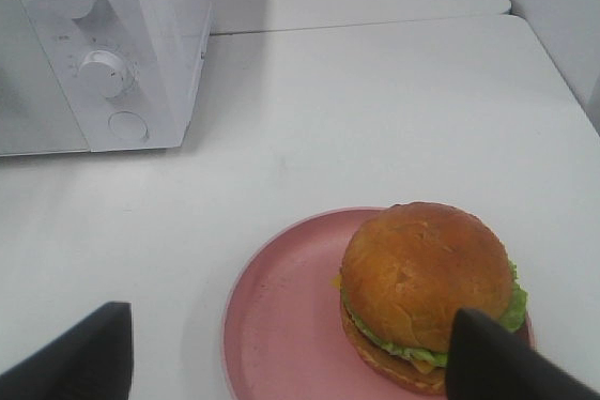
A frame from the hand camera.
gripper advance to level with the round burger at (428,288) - 16.6 centimetres
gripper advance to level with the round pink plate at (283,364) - 20.7 centimetres
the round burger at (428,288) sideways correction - 8.0 centimetres right
